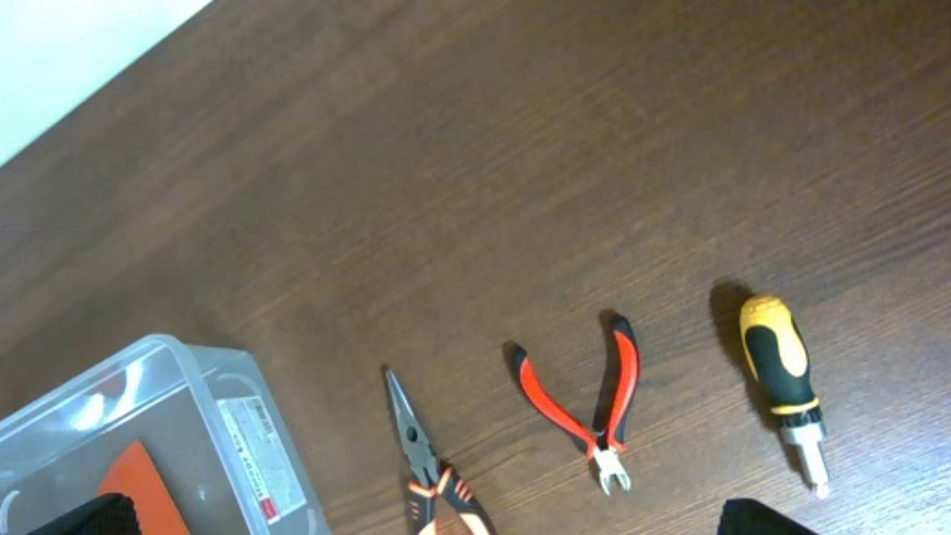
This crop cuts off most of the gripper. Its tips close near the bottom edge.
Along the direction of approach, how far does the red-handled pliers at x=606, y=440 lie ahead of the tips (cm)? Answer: 23.2 cm.
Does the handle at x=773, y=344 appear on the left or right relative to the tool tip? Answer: Right.
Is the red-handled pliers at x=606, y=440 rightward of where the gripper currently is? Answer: Yes.
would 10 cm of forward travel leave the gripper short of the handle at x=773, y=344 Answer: Yes.
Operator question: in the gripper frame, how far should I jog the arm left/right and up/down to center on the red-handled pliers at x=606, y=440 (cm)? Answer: Right by 11.0 cm; down by 15.7 cm.
